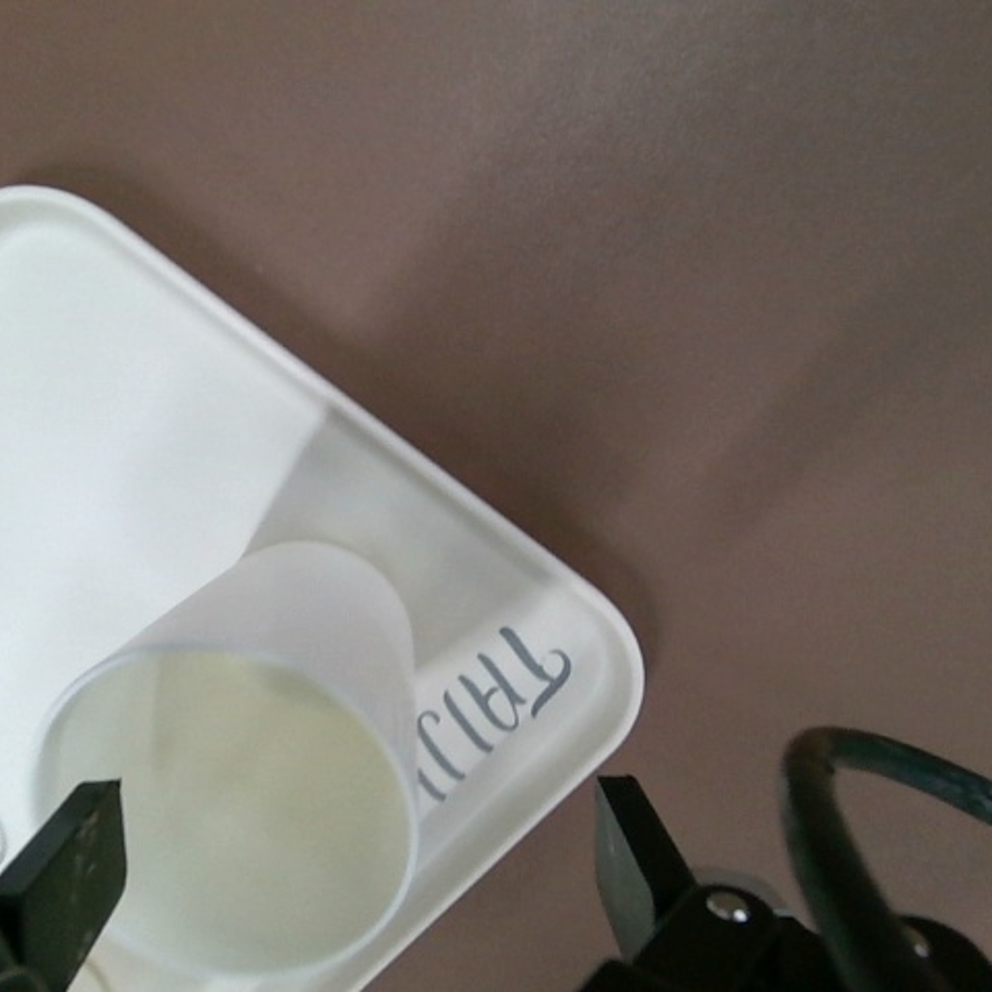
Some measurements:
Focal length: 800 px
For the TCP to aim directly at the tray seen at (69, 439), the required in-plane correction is 0.083 m to the left and 0.069 m up.
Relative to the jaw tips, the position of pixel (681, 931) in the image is lower.
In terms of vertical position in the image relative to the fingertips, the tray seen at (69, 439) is further up.
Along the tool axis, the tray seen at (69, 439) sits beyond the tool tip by 0.065 m.
